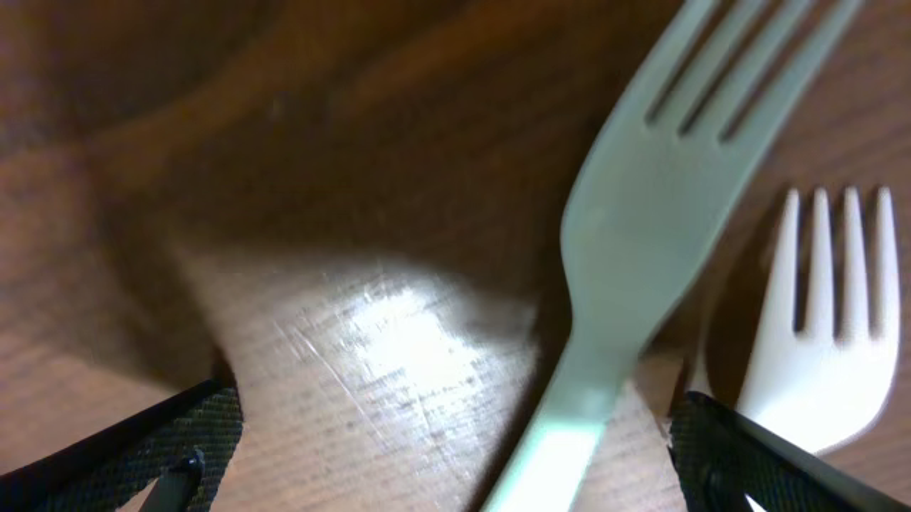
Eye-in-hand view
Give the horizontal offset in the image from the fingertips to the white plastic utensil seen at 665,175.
3.6 cm right
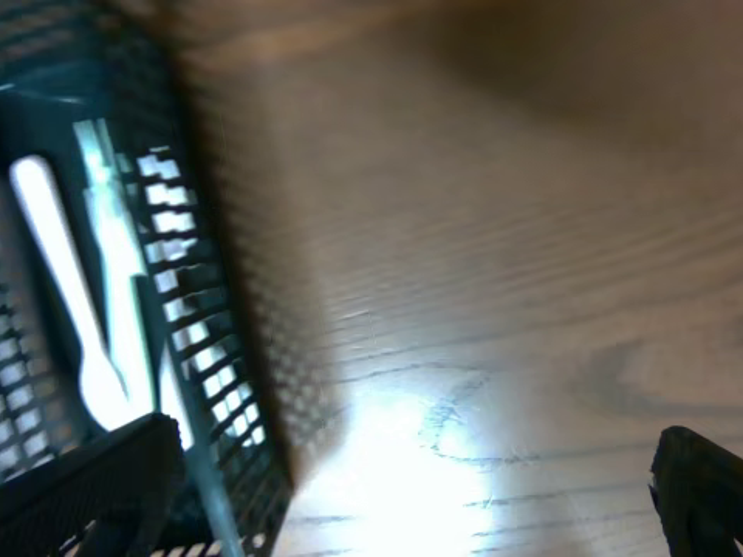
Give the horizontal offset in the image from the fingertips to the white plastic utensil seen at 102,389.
17.0 cm left
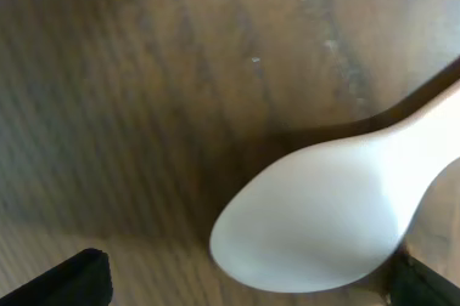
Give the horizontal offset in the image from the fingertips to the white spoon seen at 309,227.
1.5 cm right
